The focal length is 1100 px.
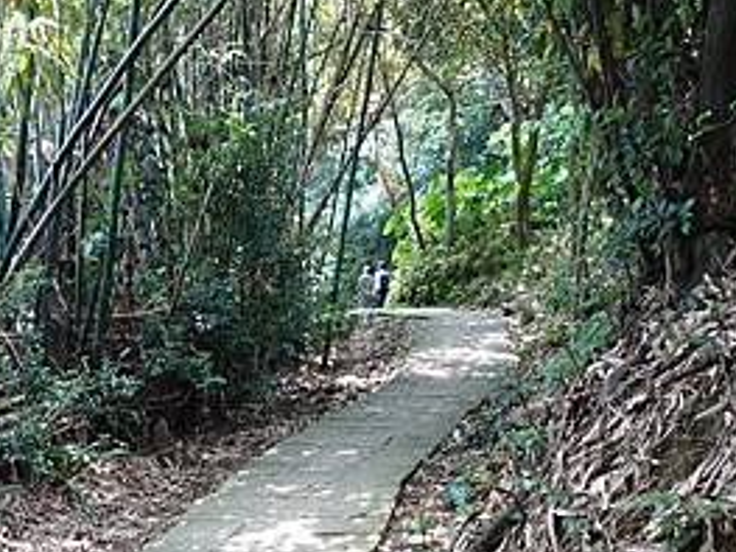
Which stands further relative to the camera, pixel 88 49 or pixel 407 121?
pixel 407 121

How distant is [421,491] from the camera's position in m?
4.37

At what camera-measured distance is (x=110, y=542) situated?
405cm

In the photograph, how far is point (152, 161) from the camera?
556 cm

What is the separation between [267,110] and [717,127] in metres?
3.40

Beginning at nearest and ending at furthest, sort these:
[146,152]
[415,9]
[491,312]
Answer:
[146,152], [415,9], [491,312]

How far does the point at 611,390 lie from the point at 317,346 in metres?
5.01

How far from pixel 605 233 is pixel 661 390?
60.6 inches

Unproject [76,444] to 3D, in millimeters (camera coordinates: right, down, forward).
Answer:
(-1299, 749, 4755)

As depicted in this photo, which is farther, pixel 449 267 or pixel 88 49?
pixel 449 267

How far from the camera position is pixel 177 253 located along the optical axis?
5.73 metres

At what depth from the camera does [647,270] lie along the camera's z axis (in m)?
3.32

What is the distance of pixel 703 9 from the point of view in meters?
3.35

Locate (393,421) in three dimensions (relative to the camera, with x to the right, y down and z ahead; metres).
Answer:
(0.12, 0.77, 5.80)

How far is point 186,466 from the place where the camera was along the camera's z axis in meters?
5.28

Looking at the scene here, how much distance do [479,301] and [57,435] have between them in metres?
8.44

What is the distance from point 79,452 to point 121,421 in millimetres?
740

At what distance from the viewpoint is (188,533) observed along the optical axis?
3909 millimetres

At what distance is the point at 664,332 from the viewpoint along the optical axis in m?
2.85

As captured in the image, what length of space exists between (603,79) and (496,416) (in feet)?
5.60

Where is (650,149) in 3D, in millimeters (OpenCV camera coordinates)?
(776, -345, 3230)

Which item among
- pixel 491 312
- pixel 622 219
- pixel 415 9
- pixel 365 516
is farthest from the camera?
pixel 491 312
